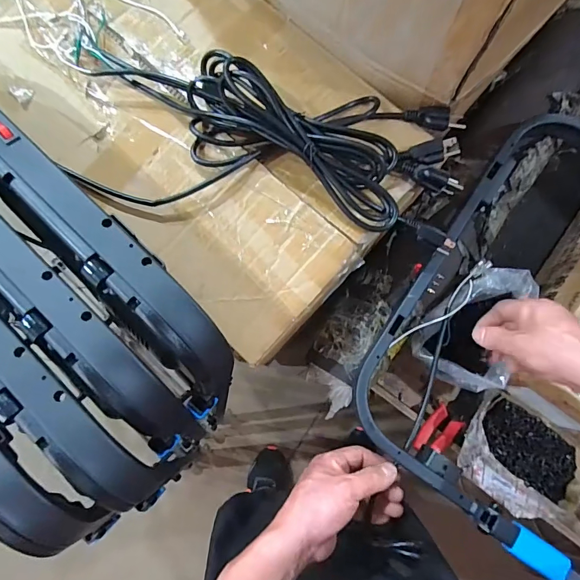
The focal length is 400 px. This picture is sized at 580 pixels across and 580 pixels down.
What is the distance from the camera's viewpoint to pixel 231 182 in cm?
45.7

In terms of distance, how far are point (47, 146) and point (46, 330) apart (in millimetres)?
264

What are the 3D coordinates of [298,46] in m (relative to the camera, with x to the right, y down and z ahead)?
(0.011, -0.304, 0.505)

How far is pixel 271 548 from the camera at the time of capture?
0.387 m

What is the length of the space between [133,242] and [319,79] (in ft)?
1.031

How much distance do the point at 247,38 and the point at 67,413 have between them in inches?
18.27

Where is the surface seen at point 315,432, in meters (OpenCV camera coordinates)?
(0.083, 0.459, 1.303)

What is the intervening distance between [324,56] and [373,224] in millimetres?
234

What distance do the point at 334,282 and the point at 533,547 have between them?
1.087 feet

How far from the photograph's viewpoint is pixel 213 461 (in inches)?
50.66

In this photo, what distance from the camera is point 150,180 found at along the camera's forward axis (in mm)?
465

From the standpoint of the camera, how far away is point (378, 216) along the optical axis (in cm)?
44.0

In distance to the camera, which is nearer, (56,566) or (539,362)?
(539,362)

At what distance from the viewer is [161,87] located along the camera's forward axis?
1.546 feet

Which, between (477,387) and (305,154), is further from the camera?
(477,387)

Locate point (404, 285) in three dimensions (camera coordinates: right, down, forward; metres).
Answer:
(0.146, -0.005, 0.514)

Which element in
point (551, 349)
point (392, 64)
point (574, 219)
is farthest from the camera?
point (574, 219)

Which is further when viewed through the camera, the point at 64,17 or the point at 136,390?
the point at 64,17

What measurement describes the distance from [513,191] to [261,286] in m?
0.375

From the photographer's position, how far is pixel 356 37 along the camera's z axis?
45.0cm

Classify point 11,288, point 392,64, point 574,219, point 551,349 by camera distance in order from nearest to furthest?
point 11,288
point 551,349
point 392,64
point 574,219

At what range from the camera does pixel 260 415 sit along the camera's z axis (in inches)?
51.84

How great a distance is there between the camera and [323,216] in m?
0.443
